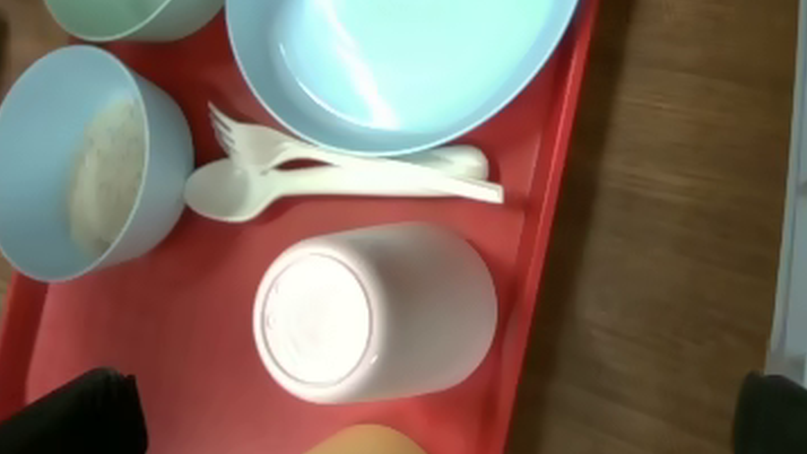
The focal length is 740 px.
<question>My fingers vs the white cup: how far apart, left to right?</question>
<answer>My estimate is 2.0 cm to the left.</answer>
<question>How far does the TCP still need to travel forward to reach the level of the white cup?</question>
<answer>12.3 cm.</answer>
